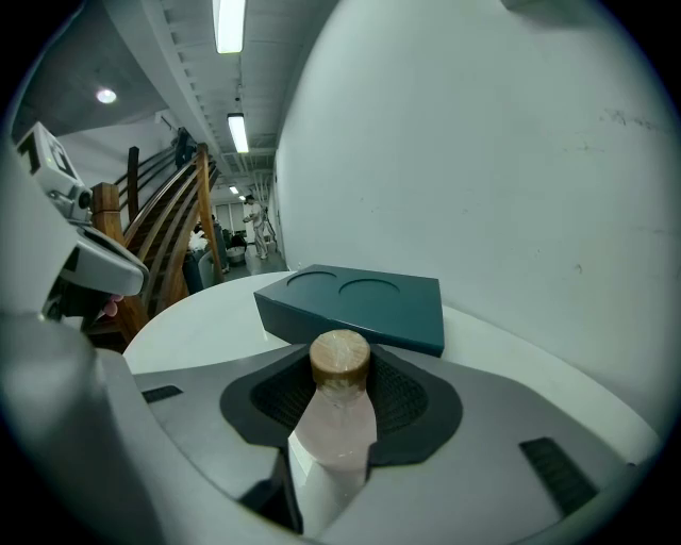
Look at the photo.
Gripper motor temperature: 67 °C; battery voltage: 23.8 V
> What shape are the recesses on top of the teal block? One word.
Circular
> Looking at this photo, would you say the teal block at (362, 303) is nearer to the camera than the cork stopper at (341, 356)?
no
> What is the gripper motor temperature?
The gripper motor temperature is 67 °C.
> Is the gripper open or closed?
Closed on an object
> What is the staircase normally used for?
Walking between floors
